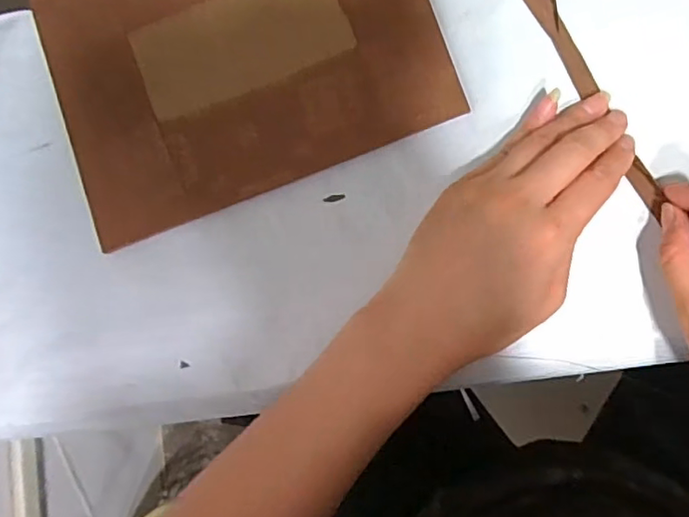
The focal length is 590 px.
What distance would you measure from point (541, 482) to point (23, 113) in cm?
41.3

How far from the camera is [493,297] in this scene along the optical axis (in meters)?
0.27

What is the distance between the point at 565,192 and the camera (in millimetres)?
265

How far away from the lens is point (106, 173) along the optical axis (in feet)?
1.24

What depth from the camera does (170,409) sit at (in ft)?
1.23

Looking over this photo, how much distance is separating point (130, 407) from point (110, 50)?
21.5cm

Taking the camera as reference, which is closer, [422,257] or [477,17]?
[422,257]

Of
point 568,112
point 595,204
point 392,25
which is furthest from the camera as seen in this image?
point 392,25

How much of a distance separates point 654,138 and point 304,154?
0.20 m

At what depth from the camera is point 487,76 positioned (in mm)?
321

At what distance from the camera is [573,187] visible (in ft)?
0.88

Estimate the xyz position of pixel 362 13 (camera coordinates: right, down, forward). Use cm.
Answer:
(1.1, -14.3, 33.8)

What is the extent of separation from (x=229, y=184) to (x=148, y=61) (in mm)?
92

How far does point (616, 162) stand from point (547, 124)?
4.0 cm

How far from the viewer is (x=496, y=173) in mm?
281

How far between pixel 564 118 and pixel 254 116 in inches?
6.97

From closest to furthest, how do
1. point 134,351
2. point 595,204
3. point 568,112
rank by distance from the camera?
point 595,204, point 568,112, point 134,351

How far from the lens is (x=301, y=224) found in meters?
0.35

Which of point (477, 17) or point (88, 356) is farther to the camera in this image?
point (88, 356)

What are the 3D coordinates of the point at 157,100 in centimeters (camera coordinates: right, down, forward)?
(-11.1, -9.7, 37.2)

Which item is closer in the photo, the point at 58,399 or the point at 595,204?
the point at 595,204

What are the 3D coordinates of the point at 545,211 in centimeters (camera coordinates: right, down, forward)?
(9.2, -2.2, 26.0)

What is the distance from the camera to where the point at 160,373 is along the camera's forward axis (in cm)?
37.2
